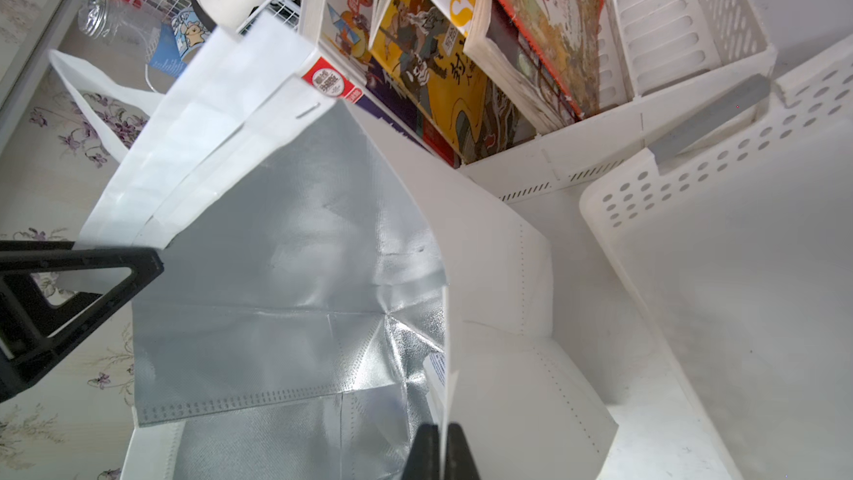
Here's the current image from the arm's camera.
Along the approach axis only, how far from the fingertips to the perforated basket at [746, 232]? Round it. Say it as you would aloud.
nineteen centimetres
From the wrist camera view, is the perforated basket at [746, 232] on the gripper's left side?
no
